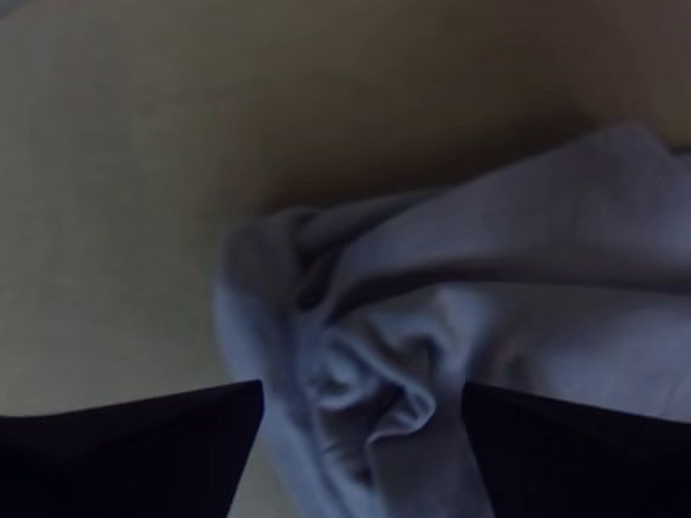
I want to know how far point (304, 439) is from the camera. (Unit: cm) About 12.4 cm from the camera.
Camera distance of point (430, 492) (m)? Estimated at 0.116 m.
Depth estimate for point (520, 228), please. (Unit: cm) The camera is 13.0 cm from point (520, 228).
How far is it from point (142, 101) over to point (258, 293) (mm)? 114 mm
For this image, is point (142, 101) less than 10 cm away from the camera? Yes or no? no
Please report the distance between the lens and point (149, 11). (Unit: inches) 6.9 in from the camera.
